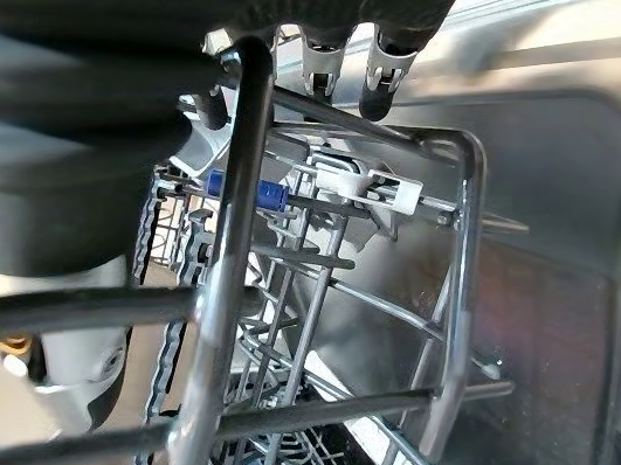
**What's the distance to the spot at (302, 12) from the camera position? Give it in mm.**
74 millimeters

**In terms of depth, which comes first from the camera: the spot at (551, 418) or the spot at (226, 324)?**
the spot at (226, 324)

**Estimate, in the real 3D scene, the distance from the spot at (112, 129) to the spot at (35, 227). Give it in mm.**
20 millimeters

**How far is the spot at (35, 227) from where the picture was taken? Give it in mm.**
52 millimeters

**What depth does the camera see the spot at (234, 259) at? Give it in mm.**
61 millimeters

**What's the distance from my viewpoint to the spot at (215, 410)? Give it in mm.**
61 millimeters

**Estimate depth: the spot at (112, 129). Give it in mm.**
50 millimeters

